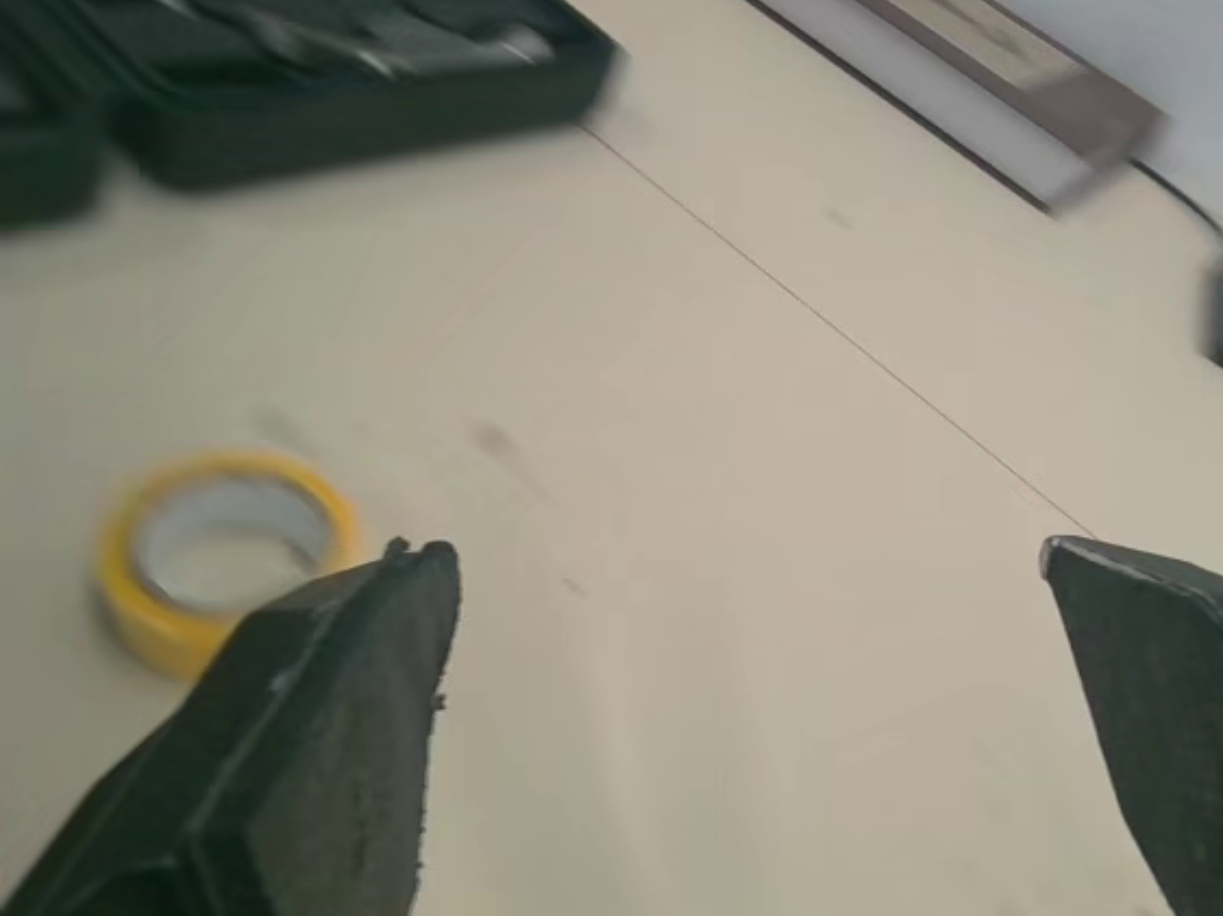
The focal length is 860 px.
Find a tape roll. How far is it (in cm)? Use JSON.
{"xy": [257, 497], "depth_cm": 18.0}
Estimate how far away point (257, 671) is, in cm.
6.4
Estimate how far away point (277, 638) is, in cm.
6.7
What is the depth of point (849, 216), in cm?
38.4
